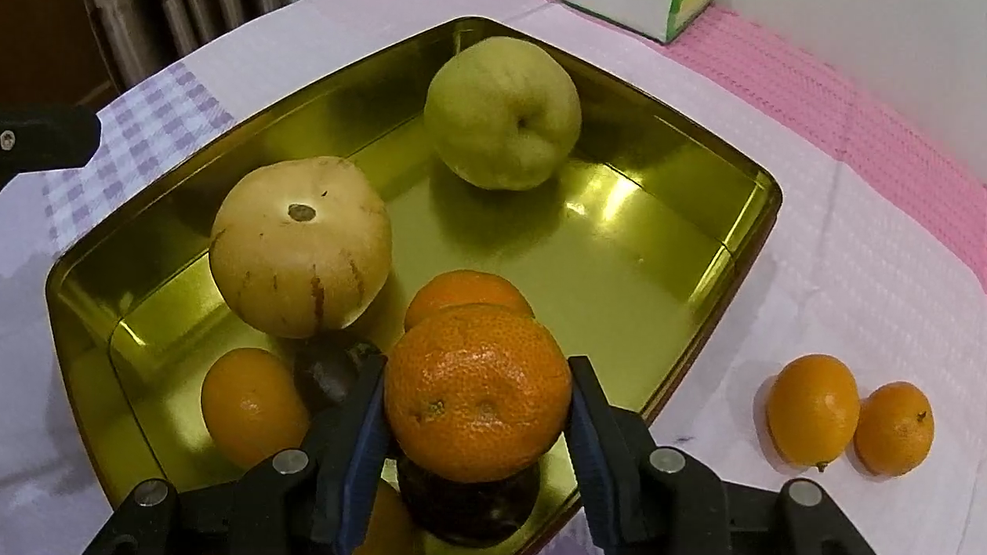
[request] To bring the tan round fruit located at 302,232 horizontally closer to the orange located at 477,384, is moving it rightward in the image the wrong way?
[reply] no
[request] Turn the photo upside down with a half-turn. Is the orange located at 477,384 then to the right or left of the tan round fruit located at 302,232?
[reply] left
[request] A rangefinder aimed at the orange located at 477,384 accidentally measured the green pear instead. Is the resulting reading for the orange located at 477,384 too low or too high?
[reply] too high
